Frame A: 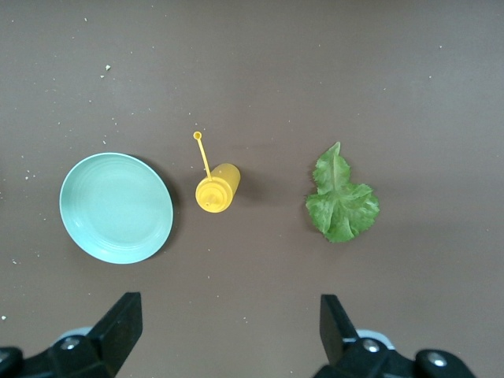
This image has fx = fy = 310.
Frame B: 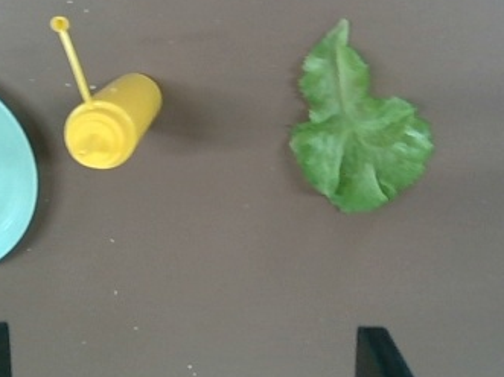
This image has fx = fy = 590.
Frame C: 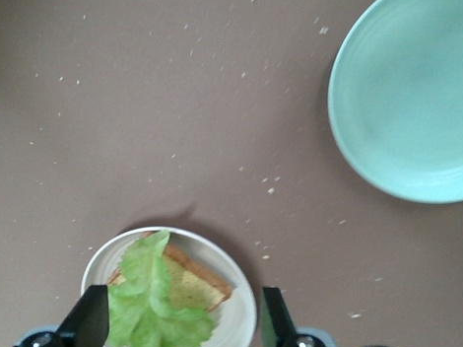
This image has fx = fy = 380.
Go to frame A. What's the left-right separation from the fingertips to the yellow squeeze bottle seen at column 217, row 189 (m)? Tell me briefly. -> Probably 0.033 m left.
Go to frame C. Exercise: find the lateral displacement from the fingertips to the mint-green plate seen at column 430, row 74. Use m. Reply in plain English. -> Roughly 0.207 m right for the mint-green plate seen at column 430, row 74.
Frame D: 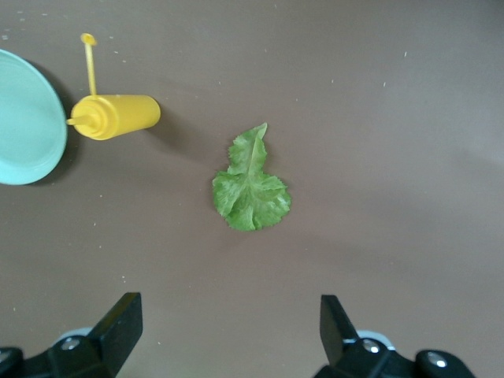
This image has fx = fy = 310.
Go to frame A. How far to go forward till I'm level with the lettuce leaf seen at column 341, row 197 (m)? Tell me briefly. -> 0.355 m from the fingertips.
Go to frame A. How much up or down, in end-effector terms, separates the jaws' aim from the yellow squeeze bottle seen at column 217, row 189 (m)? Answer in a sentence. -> Moving 0.036 m up aligns it.
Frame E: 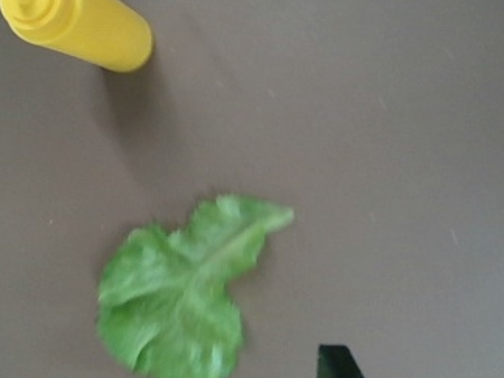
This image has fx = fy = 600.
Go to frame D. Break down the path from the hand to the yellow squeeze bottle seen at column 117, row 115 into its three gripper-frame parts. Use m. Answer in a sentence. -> I'd say 0.136 m left, 0.121 m up and 0.184 m forward.
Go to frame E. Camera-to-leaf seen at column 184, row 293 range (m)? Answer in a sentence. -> The depth is 0.441 m.
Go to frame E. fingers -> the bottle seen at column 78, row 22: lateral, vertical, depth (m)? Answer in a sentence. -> You'd move 0.053 m left, 0.105 m up and 0.189 m forward.
